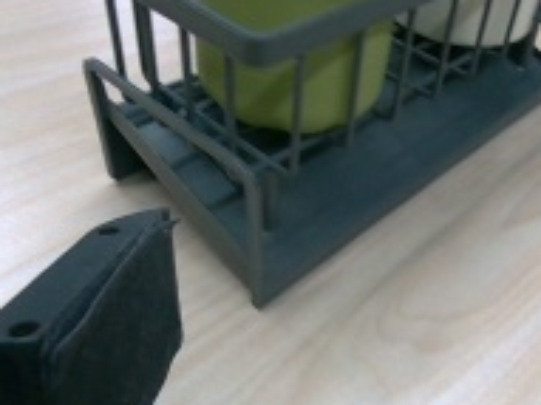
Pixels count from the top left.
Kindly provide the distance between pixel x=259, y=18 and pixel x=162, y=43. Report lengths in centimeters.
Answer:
Roughly 19.3 centimetres.
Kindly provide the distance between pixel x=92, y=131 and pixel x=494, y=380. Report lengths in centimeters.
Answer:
Roughly 20.7 centimetres.
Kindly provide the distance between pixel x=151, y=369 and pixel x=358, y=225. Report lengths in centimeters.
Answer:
Roughly 15.7 centimetres.
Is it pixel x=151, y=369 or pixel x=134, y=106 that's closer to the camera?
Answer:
Pixel x=151, y=369.
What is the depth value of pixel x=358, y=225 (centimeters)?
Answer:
Roughly 23.9 centimetres.
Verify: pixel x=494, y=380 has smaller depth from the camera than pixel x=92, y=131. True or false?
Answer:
True.
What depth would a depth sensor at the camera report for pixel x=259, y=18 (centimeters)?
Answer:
Roughly 18.6 centimetres.
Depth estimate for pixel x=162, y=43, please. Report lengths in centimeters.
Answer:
Roughly 36.6 centimetres.
